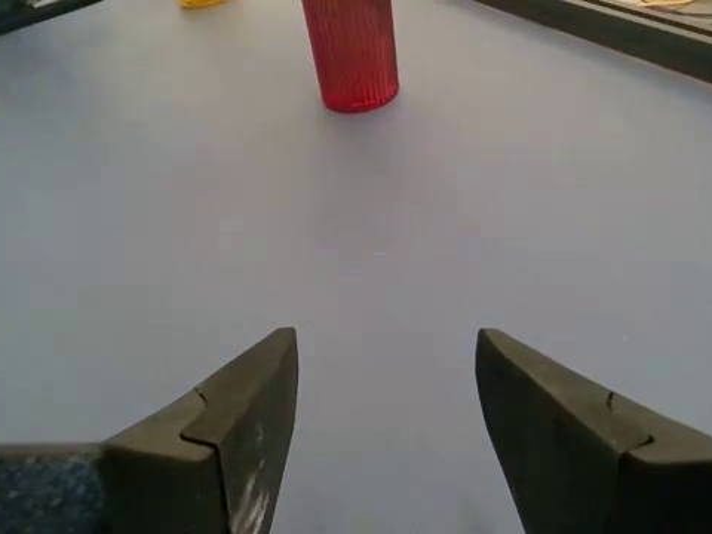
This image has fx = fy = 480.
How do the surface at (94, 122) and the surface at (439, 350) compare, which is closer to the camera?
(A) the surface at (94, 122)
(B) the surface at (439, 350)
(B)
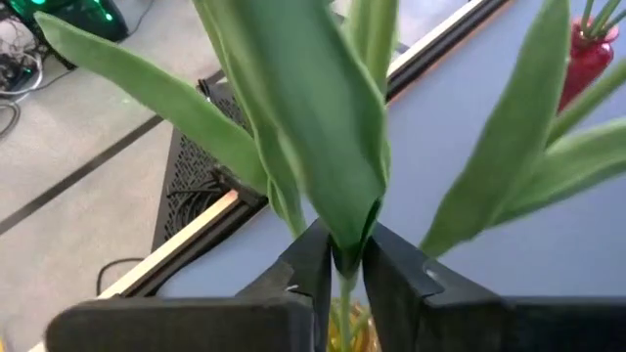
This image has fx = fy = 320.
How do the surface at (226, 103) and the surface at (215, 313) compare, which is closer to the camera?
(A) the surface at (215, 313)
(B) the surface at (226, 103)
(A)
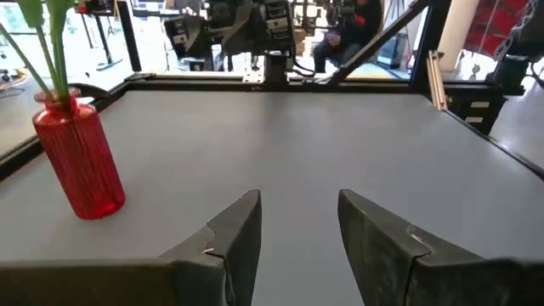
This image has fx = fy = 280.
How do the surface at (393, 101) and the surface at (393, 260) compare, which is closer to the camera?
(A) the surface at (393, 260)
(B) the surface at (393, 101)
(A)
